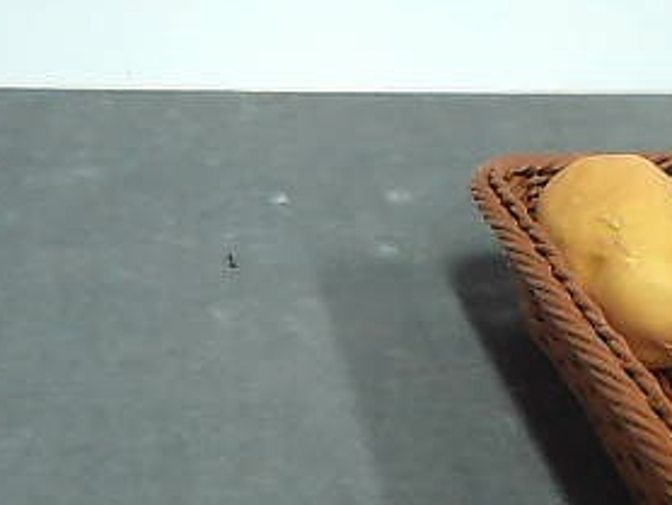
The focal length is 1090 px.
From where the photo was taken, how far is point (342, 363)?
0.429 meters

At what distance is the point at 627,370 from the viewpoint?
0.311m

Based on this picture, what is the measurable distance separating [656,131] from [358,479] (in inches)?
17.30

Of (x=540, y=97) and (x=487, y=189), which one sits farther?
(x=540, y=97)

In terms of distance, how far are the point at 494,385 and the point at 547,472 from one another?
0.057 m

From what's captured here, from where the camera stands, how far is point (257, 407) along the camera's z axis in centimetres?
39.6

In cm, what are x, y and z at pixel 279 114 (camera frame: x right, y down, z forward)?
(-3.6, -8.7, 71.3)

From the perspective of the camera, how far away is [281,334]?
0.447 m

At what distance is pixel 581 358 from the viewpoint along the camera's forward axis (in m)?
0.326

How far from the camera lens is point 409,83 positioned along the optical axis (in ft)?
2.537

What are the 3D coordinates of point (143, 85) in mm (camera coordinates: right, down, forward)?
(-128, -110, 747)

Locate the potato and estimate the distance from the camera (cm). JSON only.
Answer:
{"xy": [639, 252], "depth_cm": 38.5}

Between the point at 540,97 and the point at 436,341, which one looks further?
the point at 540,97

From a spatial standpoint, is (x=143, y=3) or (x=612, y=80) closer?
(x=143, y=3)

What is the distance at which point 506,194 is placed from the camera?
432 mm

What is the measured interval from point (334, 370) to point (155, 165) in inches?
9.39

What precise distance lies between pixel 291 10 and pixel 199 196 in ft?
0.693

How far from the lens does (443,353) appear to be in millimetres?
440
